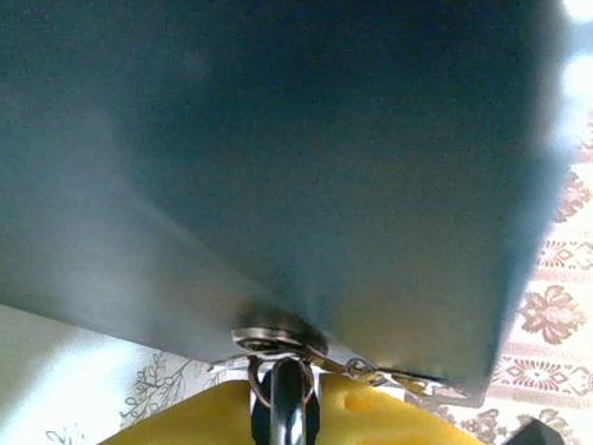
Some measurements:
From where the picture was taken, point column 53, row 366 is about 10.5 centimeters away.
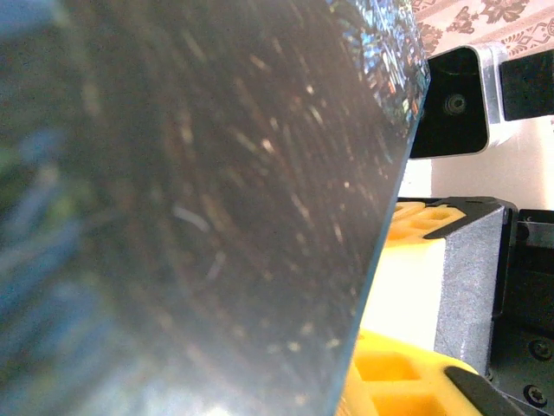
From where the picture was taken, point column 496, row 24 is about 56.2 centimeters away.
